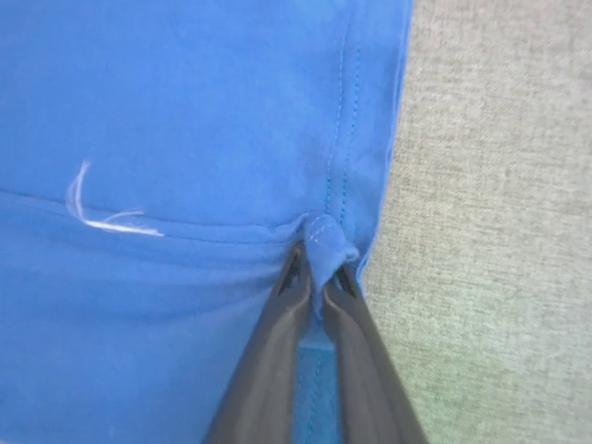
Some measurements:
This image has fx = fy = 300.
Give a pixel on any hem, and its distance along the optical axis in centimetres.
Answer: <332, 242>, 8.5 centimetres
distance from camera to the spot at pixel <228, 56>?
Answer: ~9.9 centimetres
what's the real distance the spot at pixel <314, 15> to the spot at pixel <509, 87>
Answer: ~6.5 centimetres
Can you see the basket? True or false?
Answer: False
